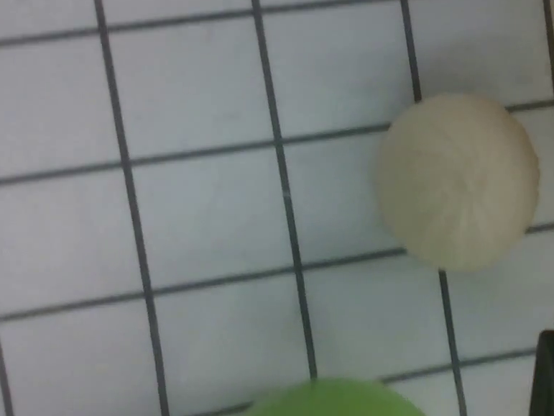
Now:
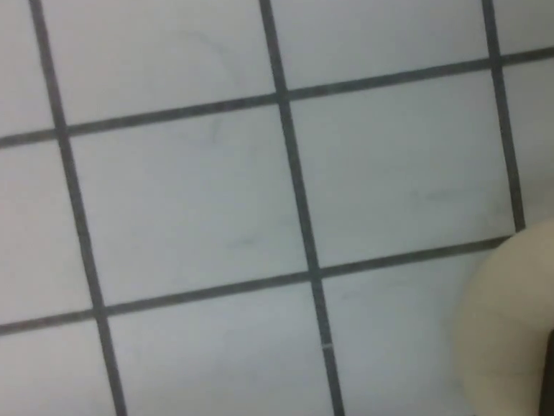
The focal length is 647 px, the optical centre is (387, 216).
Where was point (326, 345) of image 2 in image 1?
[286, 194]
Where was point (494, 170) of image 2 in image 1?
[402, 71]
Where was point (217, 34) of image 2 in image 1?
out of view
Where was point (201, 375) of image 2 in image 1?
[197, 208]
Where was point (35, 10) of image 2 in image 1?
out of view
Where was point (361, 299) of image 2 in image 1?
[310, 156]
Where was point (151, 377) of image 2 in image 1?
[161, 208]
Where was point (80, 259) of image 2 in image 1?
[112, 123]
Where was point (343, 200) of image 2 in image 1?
[298, 88]
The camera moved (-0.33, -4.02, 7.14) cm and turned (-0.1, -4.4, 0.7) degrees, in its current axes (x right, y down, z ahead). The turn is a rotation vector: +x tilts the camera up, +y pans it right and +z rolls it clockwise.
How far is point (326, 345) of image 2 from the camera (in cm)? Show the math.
Same point in image 1: (286, 194)
Lens distortion: small
Corrected for the turn = (286, 194) rotated by (0.1, 4.4, -0.7) degrees = (336, 194)
Shift in y = 194 - 345 = -151 px
Pixels from centre = 194 - 216 = -22 px
Depth = (focal length * move down - pixels from centre * move ahead) / shift = (647 * (-4.02) - (-22) * 7.14) / (-151) = (-2600.94 - (-157.08)) / (-151) = -2443.86 / (-151) = 16.2 cm
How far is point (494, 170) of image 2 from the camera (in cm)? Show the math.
Same point in image 1: (402, 71)
Lens distortion: small
Corrected for the turn = (402, 71) rotated by (0.1, 4.4, -0.7) degrees = (450, 69)
Shift in y = 69 - 170 = -101 px
Pixels from centre = 69 - 216 = -147 px
Depth = (focal length * move down - pixels from centre * move ahead) / shift = (647 * (-4.02) - (-147) * 7.14) / (-101) = (-2600.94 - (-1049.58)) / (-101) = -1551.36 / (-101) = 15.4 cm
